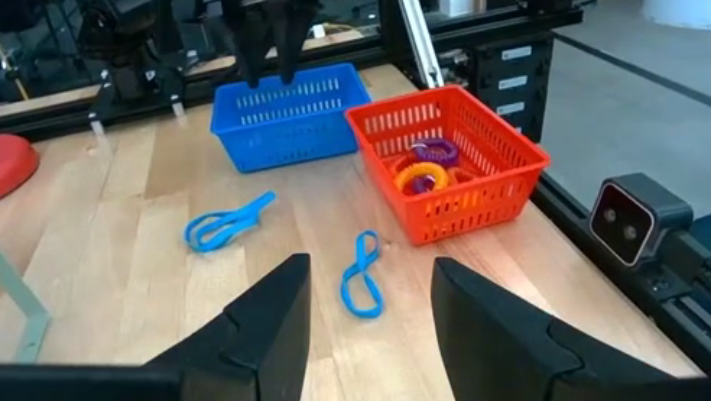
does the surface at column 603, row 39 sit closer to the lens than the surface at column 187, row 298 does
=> no
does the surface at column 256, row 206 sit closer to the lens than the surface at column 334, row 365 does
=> no
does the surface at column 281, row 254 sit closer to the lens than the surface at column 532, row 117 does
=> yes
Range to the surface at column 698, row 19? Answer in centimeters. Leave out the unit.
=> 278.3
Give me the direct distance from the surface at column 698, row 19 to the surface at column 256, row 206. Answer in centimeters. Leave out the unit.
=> 331.2
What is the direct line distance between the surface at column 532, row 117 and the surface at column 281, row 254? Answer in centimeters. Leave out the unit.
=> 54.4
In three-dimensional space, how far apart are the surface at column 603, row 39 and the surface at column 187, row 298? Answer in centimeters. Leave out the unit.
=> 310.0
